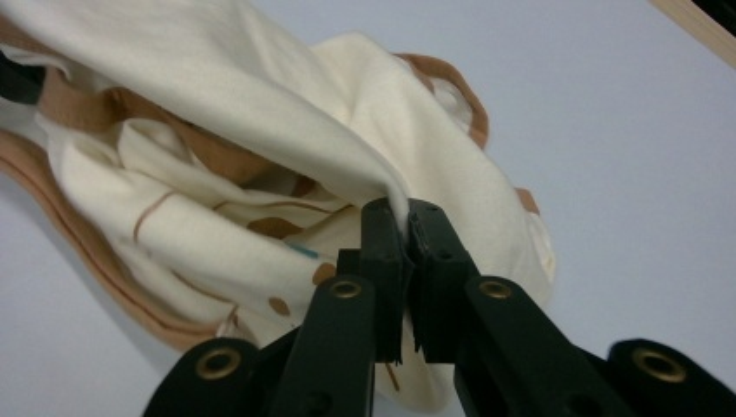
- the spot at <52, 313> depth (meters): 0.133
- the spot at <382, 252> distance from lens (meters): 0.080
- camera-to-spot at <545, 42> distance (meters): 0.247
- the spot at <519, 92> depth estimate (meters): 0.224
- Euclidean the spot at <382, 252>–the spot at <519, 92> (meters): 0.186
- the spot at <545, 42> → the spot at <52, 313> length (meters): 0.295
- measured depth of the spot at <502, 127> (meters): 0.211
